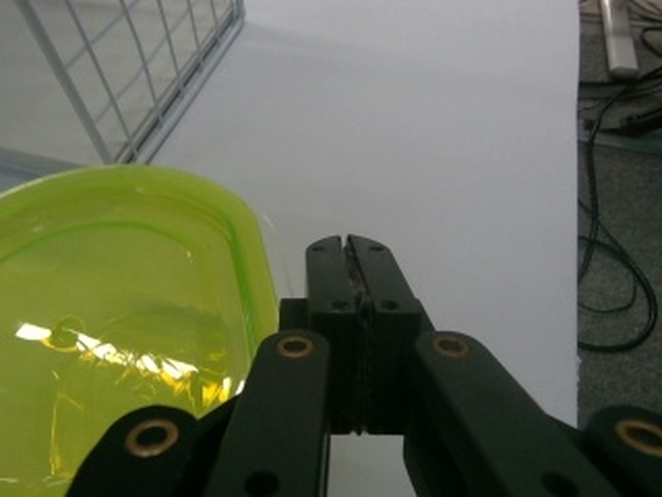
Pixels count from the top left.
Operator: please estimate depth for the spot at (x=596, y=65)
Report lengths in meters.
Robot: about 1.306 meters
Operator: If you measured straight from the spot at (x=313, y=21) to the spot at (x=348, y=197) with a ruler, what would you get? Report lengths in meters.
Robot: about 0.147 meters
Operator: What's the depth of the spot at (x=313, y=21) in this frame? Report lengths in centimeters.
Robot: about 28.8 centimeters
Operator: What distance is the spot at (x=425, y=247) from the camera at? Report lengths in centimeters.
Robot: about 19.4 centimeters
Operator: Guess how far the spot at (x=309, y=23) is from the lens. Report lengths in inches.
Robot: about 11.3 inches
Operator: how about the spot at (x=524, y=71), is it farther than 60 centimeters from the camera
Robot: nope
